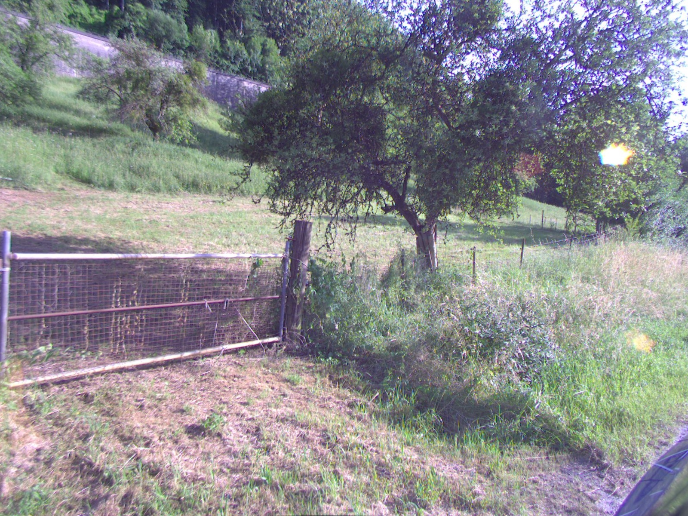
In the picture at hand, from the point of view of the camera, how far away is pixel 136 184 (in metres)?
22.9

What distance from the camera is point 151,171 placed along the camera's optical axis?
79.2 feet

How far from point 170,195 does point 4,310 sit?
18.8 m

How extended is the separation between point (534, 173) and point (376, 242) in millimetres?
9412

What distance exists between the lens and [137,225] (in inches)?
561

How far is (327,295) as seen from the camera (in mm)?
5947

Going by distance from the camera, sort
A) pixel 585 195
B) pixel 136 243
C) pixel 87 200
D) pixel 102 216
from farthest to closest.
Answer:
pixel 87 200
pixel 102 216
pixel 136 243
pixel 585 195

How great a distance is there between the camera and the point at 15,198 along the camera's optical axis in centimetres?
1538

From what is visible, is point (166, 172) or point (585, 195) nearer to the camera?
point (585, 195)

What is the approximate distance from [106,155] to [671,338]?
1059 inches

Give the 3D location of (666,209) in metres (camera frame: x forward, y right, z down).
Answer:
(22.56, 16.46, -2.39)

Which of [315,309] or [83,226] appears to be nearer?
[315,309]

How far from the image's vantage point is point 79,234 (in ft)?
38.5

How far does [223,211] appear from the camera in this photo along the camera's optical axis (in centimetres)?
2056

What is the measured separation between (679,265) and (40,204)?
23344 millimetres

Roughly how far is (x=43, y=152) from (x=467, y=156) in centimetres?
2452

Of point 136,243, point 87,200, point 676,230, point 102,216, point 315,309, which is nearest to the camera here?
point 315,309

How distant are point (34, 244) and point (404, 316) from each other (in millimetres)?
9453

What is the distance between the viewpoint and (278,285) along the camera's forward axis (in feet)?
18.9

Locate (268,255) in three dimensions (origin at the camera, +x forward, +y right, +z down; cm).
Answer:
(538, -97, -3)

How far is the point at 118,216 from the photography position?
613 inches

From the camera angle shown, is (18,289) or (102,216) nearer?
(18,289)

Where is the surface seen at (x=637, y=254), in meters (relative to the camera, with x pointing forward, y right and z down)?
(16.71, 11.10, -0.12)
